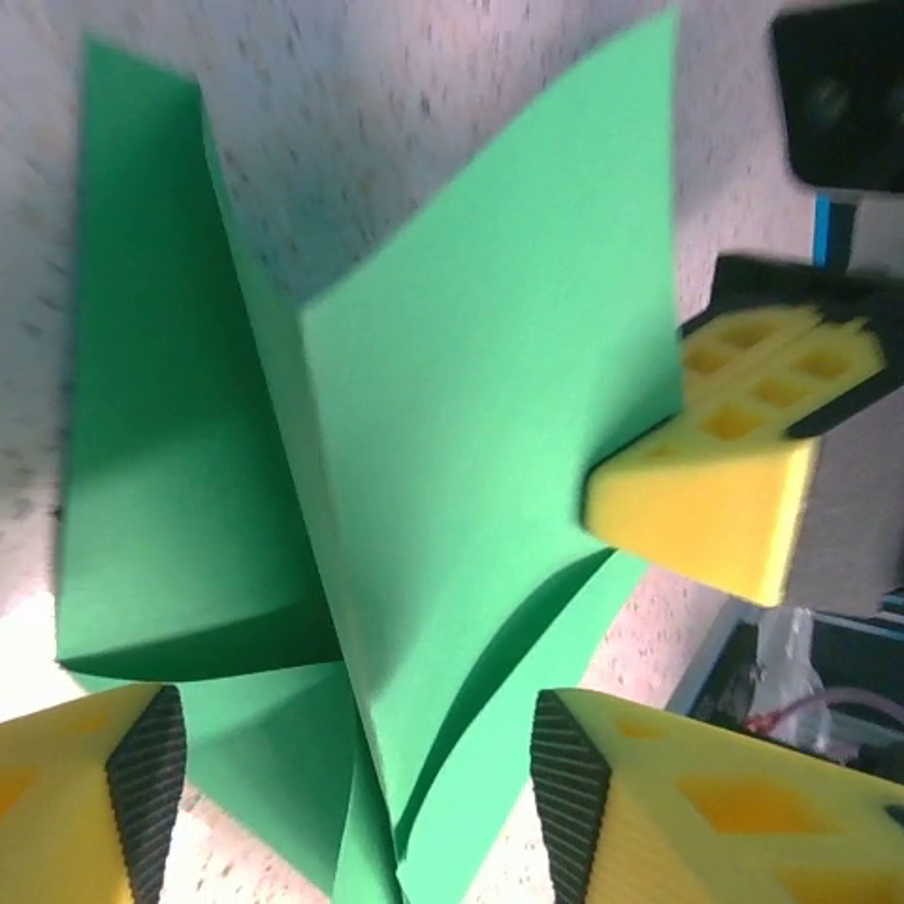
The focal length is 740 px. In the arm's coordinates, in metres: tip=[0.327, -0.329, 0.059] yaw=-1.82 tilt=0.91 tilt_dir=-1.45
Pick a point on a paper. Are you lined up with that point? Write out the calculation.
Paper: pixel (279, 532)
Spot straight below the gripper: (151, 623)
Gap right in the picture ≈ 0.027 m
Gap up in the picture ≈ 0.011 m
Picture right, in the arm's axes = (cos(yaw), sin(yaw)) = (cos(-1.82), sin(-1.82)) = (-0.247, -0.969)
Picture up, in the arm's axes = (-sin(yaw), cos(yaw)) = (0.969, -0.247)
Move = gap right × picture right + gap up × picture up = 0.027 × (-0.247, -0.969) + 0.011 × (0.969, -0.247) = (0.004, -0.029) m
Goal = tip + move = (0.327, -0.329) + (0.004, -0.029) = (0.331, -0.358) m
Distance to move = √(0.004² + (-0.029)²) = 0.029 m
Lined up (within 0.02 m)? 0.029 ≥ 0.02, so no
